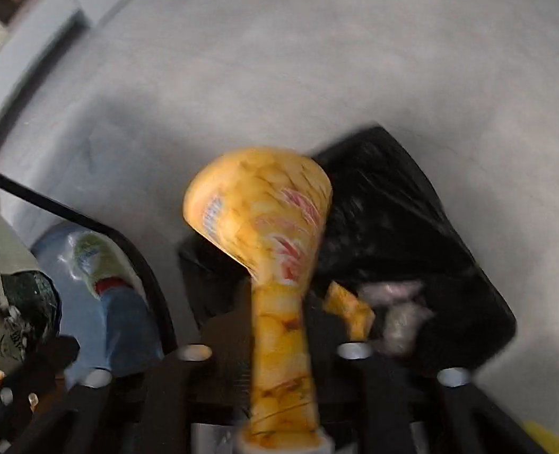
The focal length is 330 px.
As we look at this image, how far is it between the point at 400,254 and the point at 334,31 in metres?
0.614

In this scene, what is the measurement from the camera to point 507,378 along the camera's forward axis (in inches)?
16.18

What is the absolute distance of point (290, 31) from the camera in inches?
30.72

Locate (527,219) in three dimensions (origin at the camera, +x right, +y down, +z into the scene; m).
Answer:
(0.462, -0.007, 0.477)

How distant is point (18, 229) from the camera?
0.929 m

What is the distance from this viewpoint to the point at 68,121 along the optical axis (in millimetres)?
991

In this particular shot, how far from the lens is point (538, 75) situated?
53.9 centimetres

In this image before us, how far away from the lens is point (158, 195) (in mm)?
734

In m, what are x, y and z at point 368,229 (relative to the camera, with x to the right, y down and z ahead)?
(0.149, 0.006, 0.532)

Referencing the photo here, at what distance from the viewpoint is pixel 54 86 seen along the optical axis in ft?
3.724

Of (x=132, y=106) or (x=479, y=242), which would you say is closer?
(x=479, y=242)

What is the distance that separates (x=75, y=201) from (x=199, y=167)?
45.2 centimetres

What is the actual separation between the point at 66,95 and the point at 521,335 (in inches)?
64.30

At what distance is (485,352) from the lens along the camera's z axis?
282mm

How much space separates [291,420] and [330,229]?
511 mm

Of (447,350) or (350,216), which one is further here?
(350,216)

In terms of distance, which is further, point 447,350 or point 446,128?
point 446,128

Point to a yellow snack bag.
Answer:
(271, 234)
